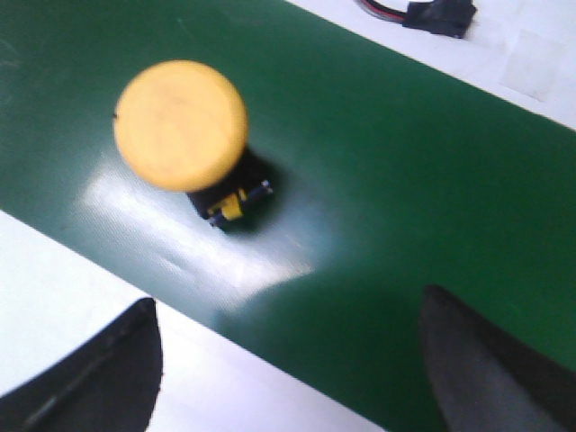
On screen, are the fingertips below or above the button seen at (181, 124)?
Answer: below
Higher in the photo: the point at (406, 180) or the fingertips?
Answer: the point at (406, 180)
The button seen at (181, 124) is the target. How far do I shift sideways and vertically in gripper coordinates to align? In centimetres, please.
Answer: left 2.9 cm, then up 5.0 cm
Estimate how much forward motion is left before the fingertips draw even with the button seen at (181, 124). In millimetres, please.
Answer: roughly 15 mm
